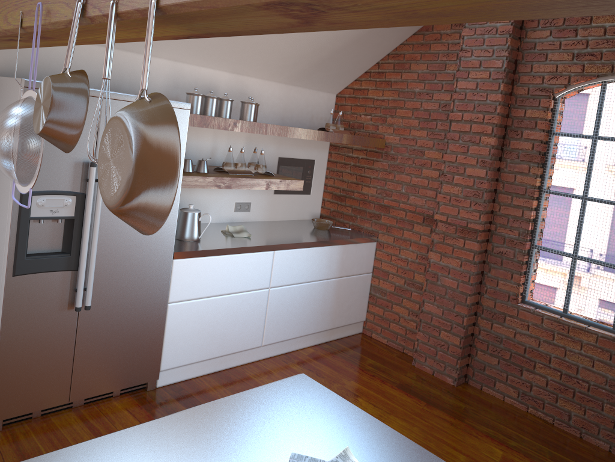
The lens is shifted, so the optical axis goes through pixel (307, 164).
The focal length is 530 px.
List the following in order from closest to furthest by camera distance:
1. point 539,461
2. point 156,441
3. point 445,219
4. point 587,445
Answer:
point 156,441, point 539,461, point 587,445, point 445,219

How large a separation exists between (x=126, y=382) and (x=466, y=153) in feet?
8.96

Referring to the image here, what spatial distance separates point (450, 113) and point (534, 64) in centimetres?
66

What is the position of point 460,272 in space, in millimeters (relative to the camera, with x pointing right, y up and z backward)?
(1123, -787, -3866)

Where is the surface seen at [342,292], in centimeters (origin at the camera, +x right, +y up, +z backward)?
(29, -105, -436)

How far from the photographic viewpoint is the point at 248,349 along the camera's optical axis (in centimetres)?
374

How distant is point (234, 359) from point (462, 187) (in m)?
2.04

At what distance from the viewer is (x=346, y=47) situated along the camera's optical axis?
14.2 feet

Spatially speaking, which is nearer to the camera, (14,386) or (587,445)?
(14,386)

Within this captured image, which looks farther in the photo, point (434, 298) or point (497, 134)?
point (434, 298)

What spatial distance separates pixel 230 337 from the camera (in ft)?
11.8

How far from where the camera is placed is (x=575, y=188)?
21.7 ft

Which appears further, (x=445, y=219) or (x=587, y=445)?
(x=445, y=219)

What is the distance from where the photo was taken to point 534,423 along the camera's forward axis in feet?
11.4

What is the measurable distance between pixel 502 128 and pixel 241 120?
6.08 feet

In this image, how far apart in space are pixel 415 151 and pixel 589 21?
61.1 inches

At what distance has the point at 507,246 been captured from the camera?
378cm

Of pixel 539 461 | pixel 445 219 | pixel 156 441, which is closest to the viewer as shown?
pixel 156 441

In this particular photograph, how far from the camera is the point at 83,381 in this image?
292cm

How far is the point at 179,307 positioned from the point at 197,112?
1.24 m

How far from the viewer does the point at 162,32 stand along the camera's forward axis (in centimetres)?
116

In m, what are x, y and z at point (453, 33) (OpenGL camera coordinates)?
(1.15, 1.03, -4.16)

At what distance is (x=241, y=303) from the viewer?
363 cm
